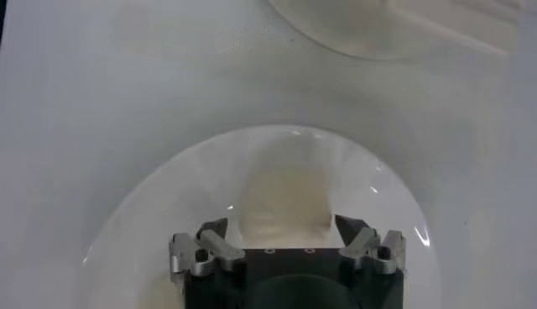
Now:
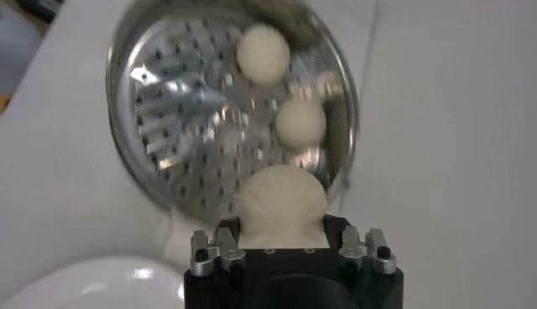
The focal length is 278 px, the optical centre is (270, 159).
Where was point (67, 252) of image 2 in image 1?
[187, 134]
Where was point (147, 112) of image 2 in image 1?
out of view
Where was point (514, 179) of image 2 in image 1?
out of view
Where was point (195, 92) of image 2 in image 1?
out of view
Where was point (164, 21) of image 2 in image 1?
out of view
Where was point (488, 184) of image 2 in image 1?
out of view
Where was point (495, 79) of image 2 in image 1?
out of view
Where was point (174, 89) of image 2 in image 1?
out of view
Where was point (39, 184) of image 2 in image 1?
[117, 24]
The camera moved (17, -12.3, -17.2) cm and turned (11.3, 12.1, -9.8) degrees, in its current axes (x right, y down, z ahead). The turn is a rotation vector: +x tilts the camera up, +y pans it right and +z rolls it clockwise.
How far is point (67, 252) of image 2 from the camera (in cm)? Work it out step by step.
In image 1: (187, 134)
Lens distortion: small
Corrected for the turn = (187, 134) rotated by (-11.3, -12.1, 9.8) degrees = (120, 169)
Disparity in y = 169 - 252 = -83 px
Pixels from centre = 169 - 159 = 10 px
Depth = (focal length × move down - pixels from centre × move ahead) / disparity = (278 × (-12.3) - 10 × (-17.2)) / (-83) = (-3419.4 - (-172)) / (-83) = -3247.4 / (-83) = 39.1 cm
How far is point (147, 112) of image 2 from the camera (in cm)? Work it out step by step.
In image 1: out of view, so can't triangulate
Depth by eye ≈ 31.6 cm
